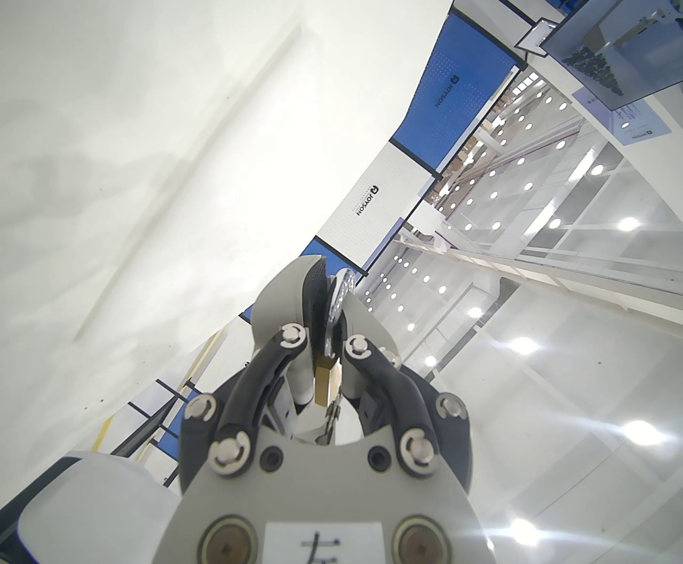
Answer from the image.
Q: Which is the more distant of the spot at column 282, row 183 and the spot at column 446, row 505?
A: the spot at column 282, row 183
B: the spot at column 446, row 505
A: A: the spot at column 282, row 183
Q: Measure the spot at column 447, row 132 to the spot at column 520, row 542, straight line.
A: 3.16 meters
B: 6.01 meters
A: B: 6.01 meters
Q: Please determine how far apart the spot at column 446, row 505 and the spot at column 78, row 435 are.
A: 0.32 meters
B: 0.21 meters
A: A: 0.32 meters
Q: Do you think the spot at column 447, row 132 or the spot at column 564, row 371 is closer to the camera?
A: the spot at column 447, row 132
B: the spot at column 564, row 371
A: A: the spot at column 447, row 132
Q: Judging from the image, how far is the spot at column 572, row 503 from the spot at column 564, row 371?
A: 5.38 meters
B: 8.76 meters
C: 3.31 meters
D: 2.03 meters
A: D: 2.03 meters
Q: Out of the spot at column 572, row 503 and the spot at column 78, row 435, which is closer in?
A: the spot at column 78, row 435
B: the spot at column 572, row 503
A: A: the spot at column 78, row 435
